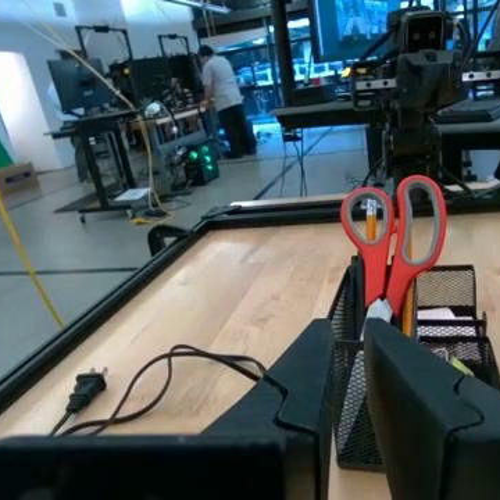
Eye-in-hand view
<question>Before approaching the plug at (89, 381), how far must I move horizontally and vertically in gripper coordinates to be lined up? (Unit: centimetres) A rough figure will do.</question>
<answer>left by 21, down by 19</answer>
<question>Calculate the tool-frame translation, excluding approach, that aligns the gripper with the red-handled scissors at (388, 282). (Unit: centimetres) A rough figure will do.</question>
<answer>right by 5, down by 7</answer>
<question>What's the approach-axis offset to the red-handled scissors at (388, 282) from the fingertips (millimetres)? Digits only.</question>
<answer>193</answer>
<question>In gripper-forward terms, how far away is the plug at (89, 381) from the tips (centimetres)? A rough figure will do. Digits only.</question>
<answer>25</answer>
